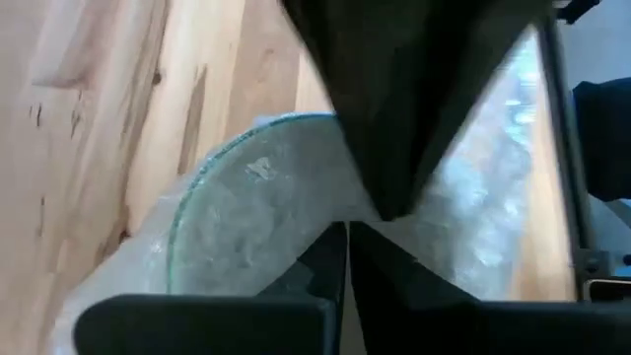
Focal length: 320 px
(1) Based on this photo, what's the distance between the point at [95, 93] and the point at [265, 42]?
1) 0.12 m
2) 0.05 m
Solution: 1
(2) Which is at a greater distance from the camera, the point at [125, 191] or the point at [285, 215]?
1) the point at [125, 191]
2) the point at [285, 215]
Solution: 1
(3) how far away is the point at [403, 112] from the point at [170, 31]
1) 0.06 m
2) 0.09 m
3) 0.14 m
4) 0.20 m
Solution: 4
(4) Report the depth value at the point at [95, 93].
1) 0.29 m
2) 0.14 m
3) 0.43 m
4) 0.20 m
Solution: 4
(5) distance from camera to the point at [403, 112]?
1) 0.09 m
2) 0.19 m
Solution: 1
(6) In this picture, how far from the camera is the point at [170, 31]?
1) 0.12 m
2) 0.22 m
Solution: 2
(7) Of the two, the point at [265, 42] and the point at [191, 229], which one is farther back?
1) the point at [191, 229]
2) the point at [265, 42]
Solution: 2
